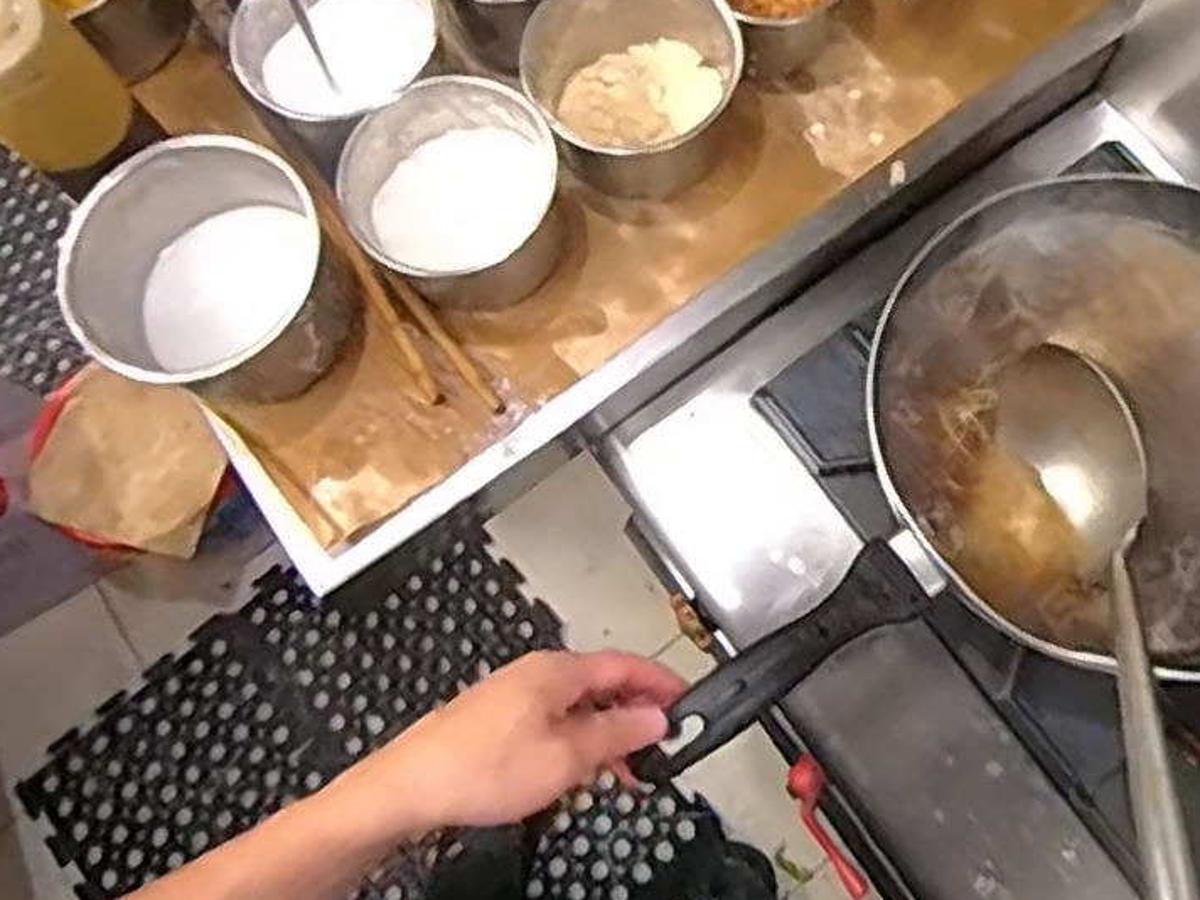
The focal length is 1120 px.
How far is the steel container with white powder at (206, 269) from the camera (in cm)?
63.2
